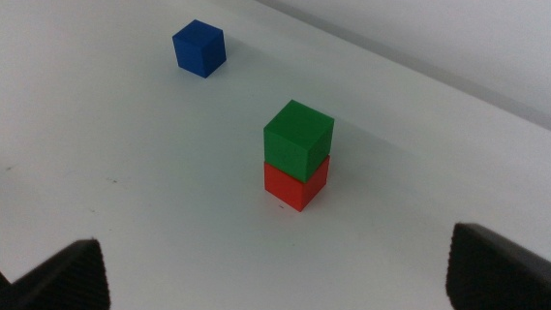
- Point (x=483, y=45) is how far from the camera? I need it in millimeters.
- Maybe 611 millimeters.
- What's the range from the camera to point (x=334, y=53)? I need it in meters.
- Roughly 0.640 meters from the viewpoint.
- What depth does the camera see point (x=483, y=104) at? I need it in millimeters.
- About 587 millimeters.
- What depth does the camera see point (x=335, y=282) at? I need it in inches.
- About 16.4 inches.
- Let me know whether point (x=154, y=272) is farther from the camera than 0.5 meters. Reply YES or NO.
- NO
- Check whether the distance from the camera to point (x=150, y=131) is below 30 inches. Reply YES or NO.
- YES
